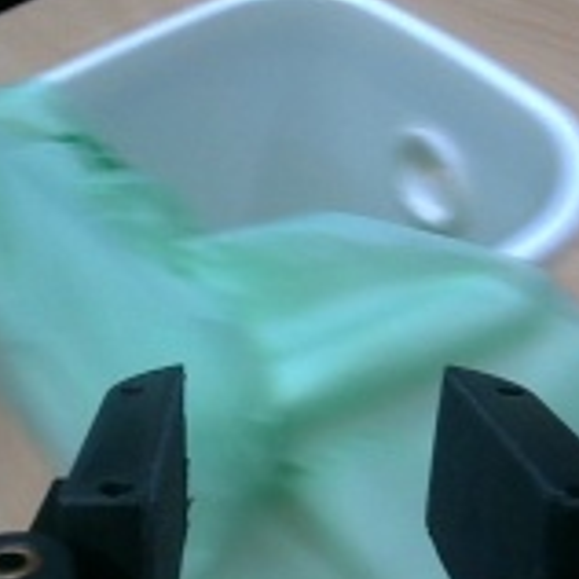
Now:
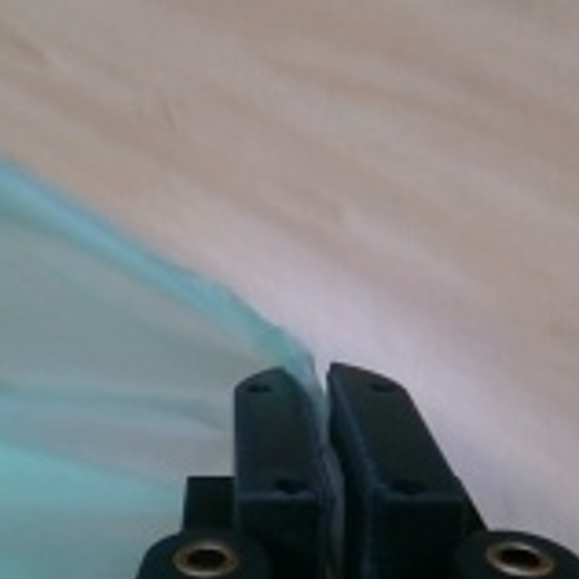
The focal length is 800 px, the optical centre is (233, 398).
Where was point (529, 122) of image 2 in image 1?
out of view
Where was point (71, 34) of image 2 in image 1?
hidden
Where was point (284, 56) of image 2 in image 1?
out of view
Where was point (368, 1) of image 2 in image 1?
out of view
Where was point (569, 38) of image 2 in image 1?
out of view
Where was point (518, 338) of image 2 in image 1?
out of view
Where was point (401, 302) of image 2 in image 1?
out of view
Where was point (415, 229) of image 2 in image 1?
out of view
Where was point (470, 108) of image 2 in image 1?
out of view
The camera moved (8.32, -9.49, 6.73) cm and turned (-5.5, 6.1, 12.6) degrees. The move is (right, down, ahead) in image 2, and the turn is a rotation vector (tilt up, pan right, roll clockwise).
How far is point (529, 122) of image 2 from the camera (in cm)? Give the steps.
Same point in image 1: out of view, so can't triangulate
Depth by eye: about 30.8 cm
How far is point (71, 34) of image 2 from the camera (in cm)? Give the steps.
Same point in image 1: hidden, so can't triangulate
Depth by eye: about 38.4 cm
